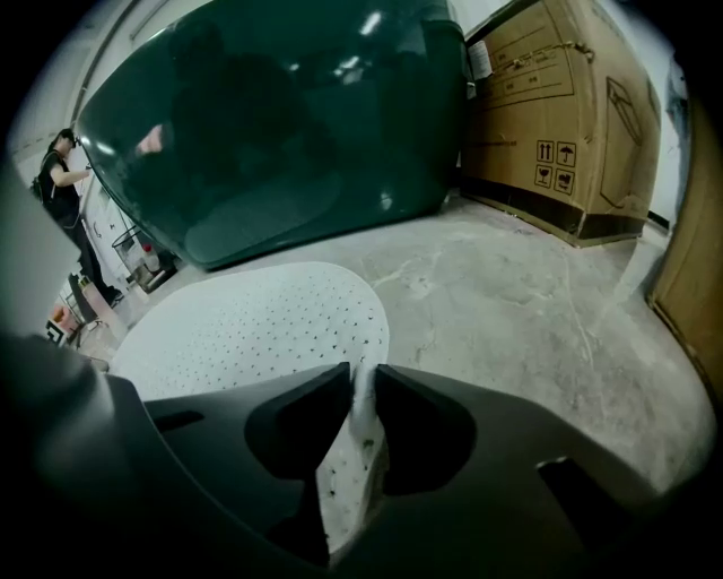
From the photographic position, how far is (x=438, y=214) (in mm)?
409

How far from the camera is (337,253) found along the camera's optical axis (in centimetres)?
31.4

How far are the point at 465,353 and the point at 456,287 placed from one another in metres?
0.085

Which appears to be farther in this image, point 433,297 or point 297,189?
point 297,189

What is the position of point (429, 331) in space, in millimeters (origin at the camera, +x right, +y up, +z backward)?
(63, -44, -148)

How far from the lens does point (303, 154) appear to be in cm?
26.0

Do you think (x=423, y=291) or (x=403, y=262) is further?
(x=403, y=262)

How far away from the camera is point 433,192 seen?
36.9 cm

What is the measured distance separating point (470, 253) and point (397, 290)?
0.465ft

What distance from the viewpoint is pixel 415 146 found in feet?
0.916

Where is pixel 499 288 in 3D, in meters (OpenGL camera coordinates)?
(0.164, -0.006, -0.170)

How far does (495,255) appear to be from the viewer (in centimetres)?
22.3

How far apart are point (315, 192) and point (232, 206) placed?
18.4 centimetres

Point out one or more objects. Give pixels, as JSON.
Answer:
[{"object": "dark green bathtub", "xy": [271, 124]}]

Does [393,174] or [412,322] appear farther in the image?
[393,174]

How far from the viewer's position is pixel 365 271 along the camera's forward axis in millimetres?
246

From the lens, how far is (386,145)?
0.889ft

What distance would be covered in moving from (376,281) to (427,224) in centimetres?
22.7
